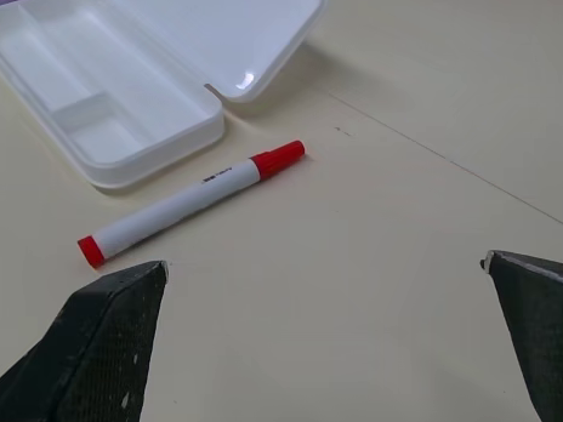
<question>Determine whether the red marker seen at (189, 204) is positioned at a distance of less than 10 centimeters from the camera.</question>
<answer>Nope</answer>
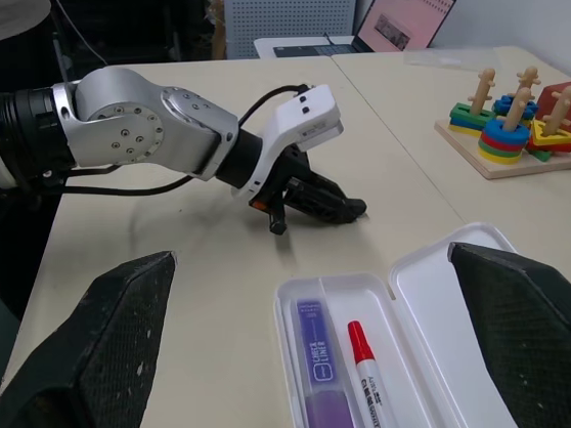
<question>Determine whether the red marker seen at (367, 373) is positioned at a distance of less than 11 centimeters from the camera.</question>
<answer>Nope</answer>
